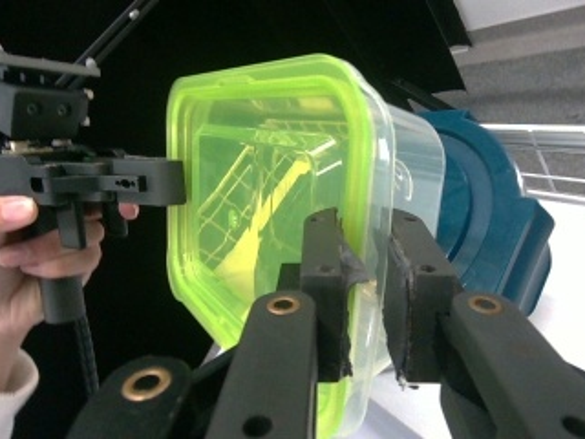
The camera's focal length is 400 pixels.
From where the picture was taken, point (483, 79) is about 1.4m away.
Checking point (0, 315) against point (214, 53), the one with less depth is point (0, 315).
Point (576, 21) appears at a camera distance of 1.3m.
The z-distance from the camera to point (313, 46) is 1.6m.
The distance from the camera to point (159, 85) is 1.2m.
